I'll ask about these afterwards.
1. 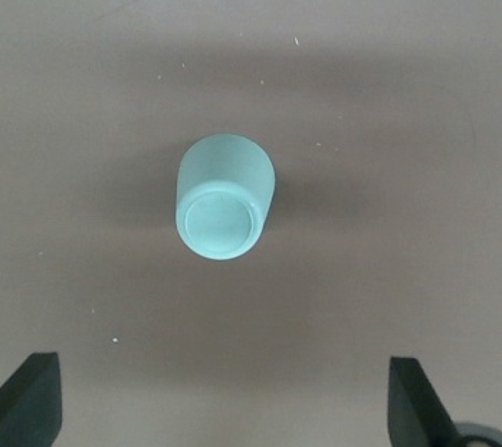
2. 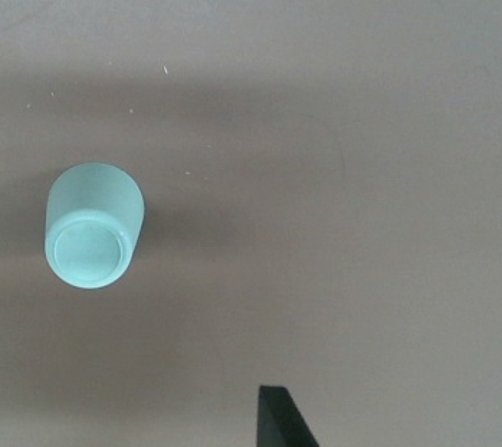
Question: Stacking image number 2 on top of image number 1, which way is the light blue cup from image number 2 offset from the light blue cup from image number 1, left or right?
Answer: Left

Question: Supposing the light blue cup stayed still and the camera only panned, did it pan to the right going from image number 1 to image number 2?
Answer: Yes

